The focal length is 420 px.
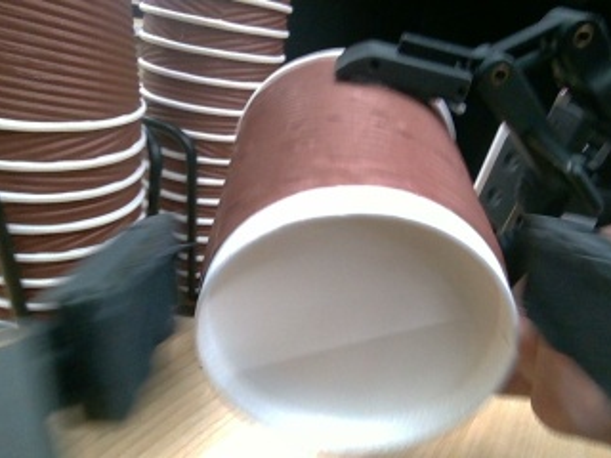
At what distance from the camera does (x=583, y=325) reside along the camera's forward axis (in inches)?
2.93

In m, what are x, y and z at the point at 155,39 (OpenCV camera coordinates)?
(-0.080, -0.102, 0.222)

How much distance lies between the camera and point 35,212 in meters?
0.167

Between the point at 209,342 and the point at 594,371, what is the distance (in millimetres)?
74

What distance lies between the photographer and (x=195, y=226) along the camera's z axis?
0.261m

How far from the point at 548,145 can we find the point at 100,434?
234 mm

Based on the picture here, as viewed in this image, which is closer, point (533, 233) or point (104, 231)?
point (533, 233)

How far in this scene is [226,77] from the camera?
0.230 m

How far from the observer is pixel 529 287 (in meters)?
0.087

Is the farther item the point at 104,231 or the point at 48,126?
the point at 104,231

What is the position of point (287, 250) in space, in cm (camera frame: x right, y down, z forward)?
(-0.4, 0.4, 8.2)

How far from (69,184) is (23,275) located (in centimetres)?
4.7

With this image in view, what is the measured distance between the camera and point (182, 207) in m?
0.257

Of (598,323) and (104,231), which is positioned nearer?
(598,323)

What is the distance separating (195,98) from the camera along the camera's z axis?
23.0 cm

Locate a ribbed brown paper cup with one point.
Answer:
[354,191]

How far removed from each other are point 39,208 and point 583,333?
7.30 inches

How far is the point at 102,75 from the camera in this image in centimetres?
16.5
